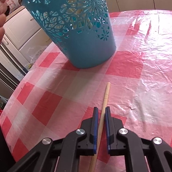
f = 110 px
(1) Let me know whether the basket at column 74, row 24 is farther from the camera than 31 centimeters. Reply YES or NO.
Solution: NO
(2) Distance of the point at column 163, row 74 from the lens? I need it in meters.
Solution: 0.118 meters
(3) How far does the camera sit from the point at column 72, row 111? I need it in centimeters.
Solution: 15.3 centimeters
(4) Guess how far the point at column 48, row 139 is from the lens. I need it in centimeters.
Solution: 7.0 centimeters
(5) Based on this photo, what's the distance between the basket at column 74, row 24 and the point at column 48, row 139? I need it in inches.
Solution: 5.1 inches
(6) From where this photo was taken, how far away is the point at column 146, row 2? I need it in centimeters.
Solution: 66.9 centimeters
